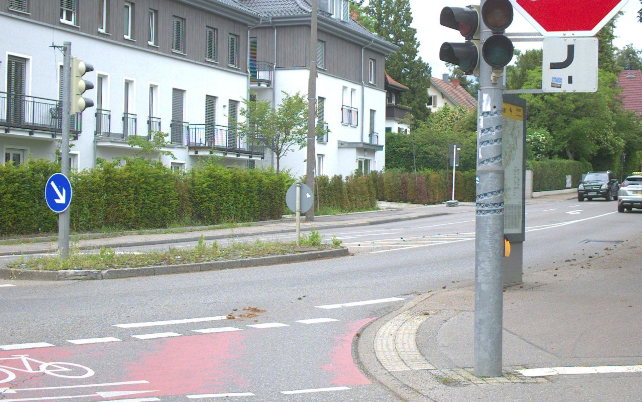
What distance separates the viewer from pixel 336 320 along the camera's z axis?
1273cm

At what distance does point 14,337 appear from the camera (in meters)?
10.9

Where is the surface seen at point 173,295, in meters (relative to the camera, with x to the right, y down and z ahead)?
(-1.90, 1.28, 14.98)

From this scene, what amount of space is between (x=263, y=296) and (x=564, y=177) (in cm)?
6575

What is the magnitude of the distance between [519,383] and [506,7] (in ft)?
9.38

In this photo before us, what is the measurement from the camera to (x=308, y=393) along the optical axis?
8.44m

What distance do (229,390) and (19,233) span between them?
22777 mm

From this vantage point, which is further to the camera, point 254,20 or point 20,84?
point 254,20

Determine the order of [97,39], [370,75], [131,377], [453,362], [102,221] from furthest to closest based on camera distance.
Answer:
[370,75] > [97,39] > [102,221] > [453,362] > [131,377]

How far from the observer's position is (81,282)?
54.1 feet

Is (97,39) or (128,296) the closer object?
(128,296)

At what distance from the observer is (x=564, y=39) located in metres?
8.84

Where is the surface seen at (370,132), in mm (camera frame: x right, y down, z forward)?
(2974, -3665, 66027)

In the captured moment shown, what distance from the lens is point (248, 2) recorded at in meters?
61.6

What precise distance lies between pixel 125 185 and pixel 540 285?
19245mm

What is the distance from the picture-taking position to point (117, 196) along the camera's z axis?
32708mm

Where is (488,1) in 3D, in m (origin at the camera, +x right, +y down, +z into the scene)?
(1.30, -1.49, 8.79)

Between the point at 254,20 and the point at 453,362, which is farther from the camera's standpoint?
the point at 254,20

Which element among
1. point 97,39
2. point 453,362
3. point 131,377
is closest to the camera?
point 131,377

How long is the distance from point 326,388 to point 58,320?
14.9ft

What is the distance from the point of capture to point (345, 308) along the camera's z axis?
13.8 metres

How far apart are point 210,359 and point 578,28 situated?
13.4 ft

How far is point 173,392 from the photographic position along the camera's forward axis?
8359mm
